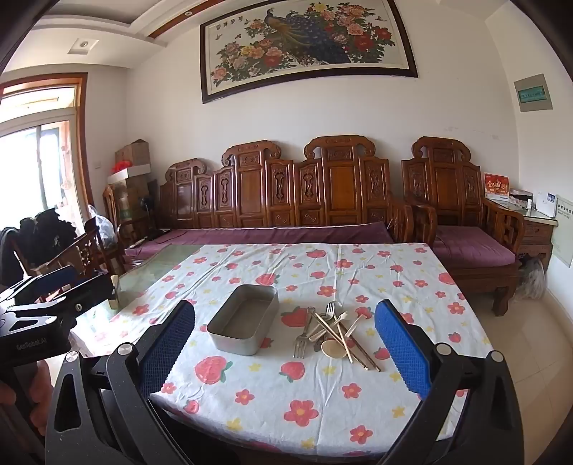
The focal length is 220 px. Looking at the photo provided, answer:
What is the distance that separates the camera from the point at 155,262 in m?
0.974

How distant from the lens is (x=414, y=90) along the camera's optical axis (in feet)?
3.772

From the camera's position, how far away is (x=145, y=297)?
675 millimetres

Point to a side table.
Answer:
[534,222]

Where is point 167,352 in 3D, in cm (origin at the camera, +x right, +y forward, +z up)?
(-5.3, 8.0, -5.0)

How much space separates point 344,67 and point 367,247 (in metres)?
1.372

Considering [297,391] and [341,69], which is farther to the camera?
[341,69]

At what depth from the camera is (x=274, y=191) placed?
5.422 ft

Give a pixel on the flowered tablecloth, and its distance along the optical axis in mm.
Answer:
(287, 397), 325 mm

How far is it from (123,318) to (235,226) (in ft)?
4.269

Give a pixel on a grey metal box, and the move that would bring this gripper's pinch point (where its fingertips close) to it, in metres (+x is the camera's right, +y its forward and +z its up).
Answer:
(244, 319), offset (-0.107, 0.419, -0.169)

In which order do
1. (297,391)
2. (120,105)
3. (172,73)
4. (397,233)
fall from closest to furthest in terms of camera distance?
1. (297,391)
2. (397,233)
3. (172,73)
4. (120,105)

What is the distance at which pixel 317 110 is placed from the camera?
1.435 metres

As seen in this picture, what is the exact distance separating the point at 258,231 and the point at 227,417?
4.470 ft

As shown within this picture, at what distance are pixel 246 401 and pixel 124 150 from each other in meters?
2.534

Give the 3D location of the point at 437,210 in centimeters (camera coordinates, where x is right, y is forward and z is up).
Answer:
(109.1, 130.3, 22.5)

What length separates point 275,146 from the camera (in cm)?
158.0

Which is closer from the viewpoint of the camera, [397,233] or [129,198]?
[397,233]

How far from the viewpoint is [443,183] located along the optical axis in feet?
4.133

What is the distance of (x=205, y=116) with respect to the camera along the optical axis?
1.676 m
